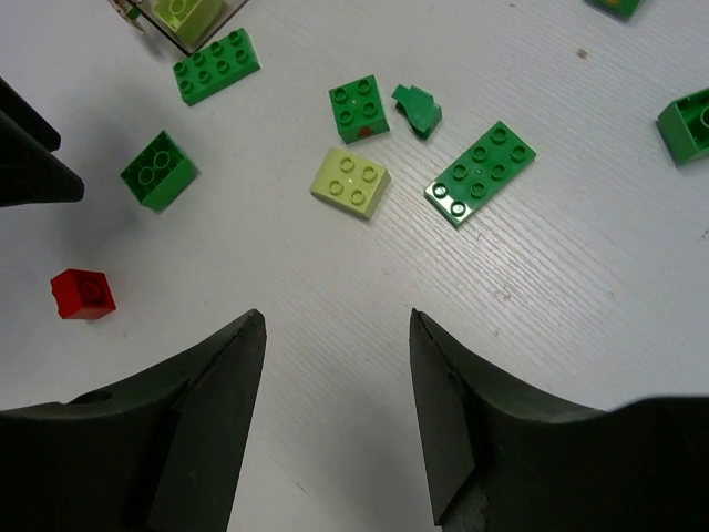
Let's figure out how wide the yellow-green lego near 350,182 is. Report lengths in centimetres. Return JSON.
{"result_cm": 4}

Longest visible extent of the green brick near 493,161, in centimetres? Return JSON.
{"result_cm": 6}

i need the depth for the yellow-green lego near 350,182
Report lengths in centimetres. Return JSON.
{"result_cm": 27}

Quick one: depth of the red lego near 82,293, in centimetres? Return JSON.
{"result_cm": 31}

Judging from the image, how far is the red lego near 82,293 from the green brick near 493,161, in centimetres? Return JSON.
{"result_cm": 29}

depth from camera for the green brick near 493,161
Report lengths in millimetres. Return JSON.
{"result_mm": 263}

